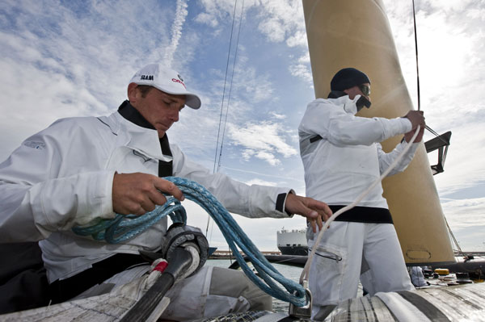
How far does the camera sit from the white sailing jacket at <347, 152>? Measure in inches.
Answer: Somewhere near 64.0in.
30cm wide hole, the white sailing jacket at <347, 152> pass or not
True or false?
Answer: false
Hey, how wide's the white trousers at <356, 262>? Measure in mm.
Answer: Roughly 427mm.
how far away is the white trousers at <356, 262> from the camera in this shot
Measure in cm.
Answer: Its depth is about 139.6cm.
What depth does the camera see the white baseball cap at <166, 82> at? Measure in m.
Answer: That's 1.219m.
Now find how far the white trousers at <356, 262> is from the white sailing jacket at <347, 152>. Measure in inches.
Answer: Close to 21.8in.
